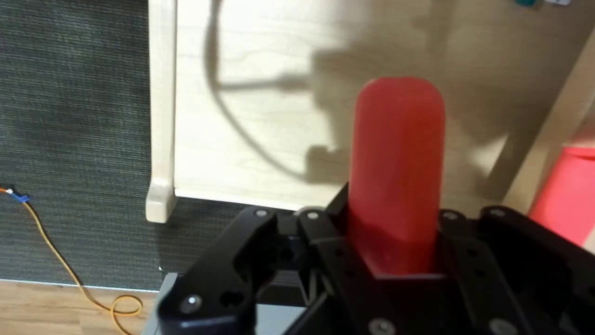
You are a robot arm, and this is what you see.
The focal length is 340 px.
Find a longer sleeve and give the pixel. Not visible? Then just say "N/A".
N/A
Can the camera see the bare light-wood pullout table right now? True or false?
true
